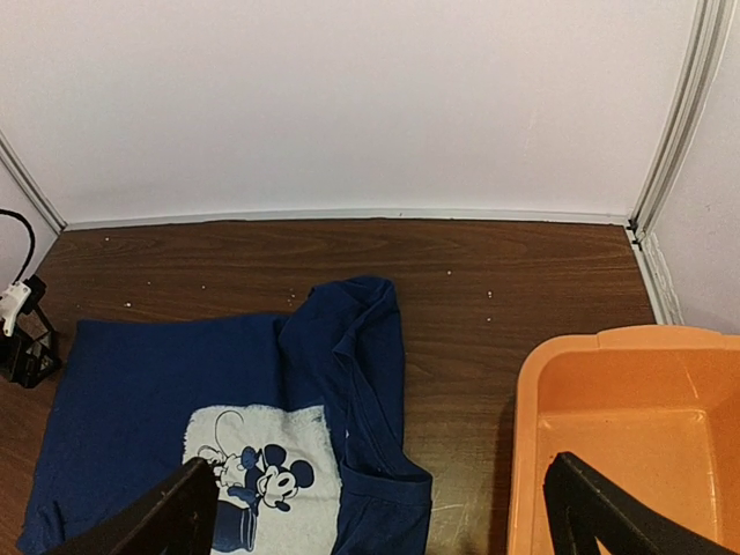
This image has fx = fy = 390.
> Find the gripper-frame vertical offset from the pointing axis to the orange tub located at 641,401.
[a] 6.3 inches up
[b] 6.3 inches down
[b] 6.3 inches down
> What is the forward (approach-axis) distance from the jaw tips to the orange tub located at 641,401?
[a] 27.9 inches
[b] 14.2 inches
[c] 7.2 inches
[c] 7.2 inches
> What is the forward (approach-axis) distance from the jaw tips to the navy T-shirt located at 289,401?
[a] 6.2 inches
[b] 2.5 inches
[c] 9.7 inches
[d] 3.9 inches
[c] 9.7 inches
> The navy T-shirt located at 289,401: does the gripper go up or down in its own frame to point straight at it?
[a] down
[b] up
[a] down
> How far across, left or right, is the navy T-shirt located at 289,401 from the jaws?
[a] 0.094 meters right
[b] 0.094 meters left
[b] 0.094 meters left
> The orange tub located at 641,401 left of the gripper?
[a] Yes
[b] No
[b] No
